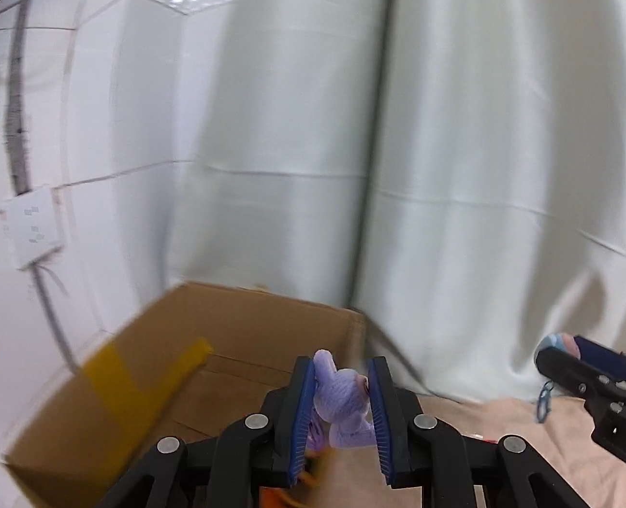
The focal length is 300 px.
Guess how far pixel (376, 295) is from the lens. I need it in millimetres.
The depth is 336 millimetres.
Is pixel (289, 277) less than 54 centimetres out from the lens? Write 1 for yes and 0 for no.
1
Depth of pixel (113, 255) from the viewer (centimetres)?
33.1 centimetres or so.
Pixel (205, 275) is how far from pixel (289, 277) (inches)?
Estimated: 4.5 inches.
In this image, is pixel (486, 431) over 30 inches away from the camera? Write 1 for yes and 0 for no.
0
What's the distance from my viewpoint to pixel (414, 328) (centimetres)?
It's about 35.5 centimetres away.
